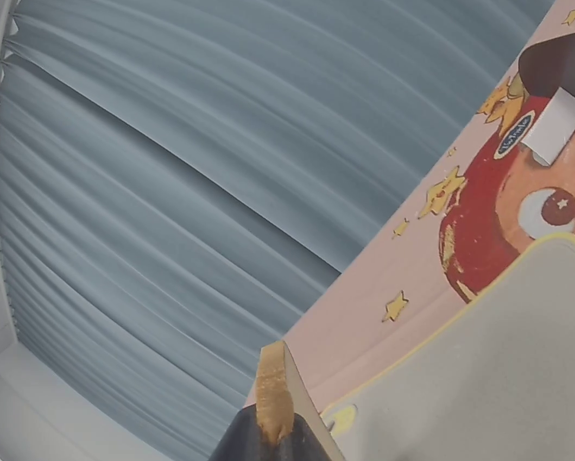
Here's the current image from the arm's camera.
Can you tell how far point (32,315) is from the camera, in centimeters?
about 194.5cm

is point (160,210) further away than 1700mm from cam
nope

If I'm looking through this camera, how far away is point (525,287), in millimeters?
about 132mm

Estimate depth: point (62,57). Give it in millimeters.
about 996mm

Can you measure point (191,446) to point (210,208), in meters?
about 2.319m

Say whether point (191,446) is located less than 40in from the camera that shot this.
nope

